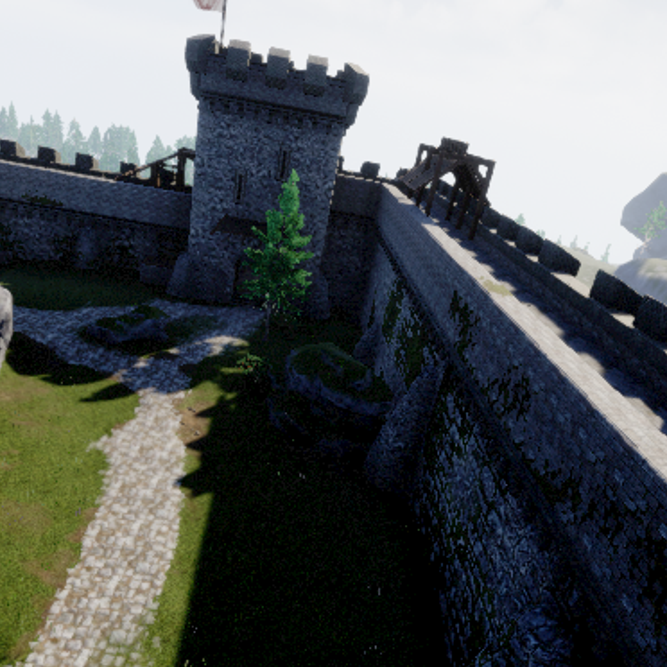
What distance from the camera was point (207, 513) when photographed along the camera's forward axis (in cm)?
2126

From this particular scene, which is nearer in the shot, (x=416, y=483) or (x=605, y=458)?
(x=605, y=458)

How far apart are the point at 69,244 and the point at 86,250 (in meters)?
2.10

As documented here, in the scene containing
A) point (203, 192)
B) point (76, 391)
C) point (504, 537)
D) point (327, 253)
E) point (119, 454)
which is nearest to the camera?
point (504, 537)

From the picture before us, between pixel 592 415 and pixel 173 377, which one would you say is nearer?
pixel 592 415

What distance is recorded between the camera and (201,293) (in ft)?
145

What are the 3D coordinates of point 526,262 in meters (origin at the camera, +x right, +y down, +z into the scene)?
(8.39, -2.97, 25.69)

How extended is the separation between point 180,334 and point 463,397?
22.0m

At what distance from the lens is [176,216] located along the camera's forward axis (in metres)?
45.6

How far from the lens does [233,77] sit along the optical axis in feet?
128

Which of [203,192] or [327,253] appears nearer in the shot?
[203,192]

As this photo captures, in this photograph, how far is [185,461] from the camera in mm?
24082

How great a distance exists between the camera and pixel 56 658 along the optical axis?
14.4 meters

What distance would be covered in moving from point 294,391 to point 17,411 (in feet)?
41.9

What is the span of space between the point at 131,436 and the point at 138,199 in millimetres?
25591

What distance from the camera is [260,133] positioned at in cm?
4092

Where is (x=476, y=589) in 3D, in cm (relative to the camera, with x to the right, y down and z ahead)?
(417, 748, 1616)

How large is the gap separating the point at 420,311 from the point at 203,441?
11.9 meters

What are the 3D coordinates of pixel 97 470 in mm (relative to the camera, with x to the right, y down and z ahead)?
(-9387, 5500, 22174)

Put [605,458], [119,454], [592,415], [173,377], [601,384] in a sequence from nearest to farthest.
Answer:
[605,458]
[592,415]
[601,384]
[119,454]
[173,377]

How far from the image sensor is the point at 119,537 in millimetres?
19069

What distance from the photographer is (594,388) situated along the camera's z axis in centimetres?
1220

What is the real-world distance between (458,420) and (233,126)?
28.9 m
